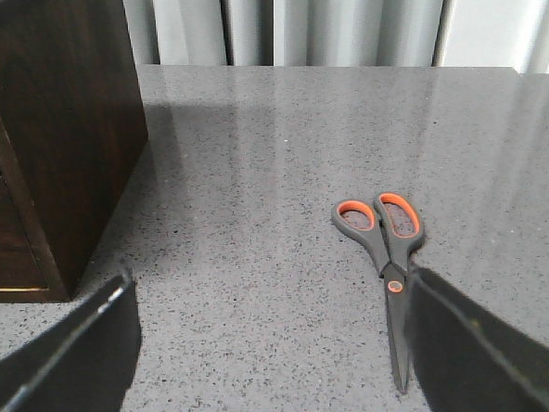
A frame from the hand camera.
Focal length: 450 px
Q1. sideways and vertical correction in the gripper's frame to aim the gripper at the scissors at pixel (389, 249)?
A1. right 99 mm / down 113 mm

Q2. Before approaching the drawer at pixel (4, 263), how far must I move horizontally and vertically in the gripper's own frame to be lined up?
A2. left 185 mm / down 96 mm

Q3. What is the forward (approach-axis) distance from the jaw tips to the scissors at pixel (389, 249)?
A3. 229 mm

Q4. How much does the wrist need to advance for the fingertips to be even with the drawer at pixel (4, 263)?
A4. 182 mm

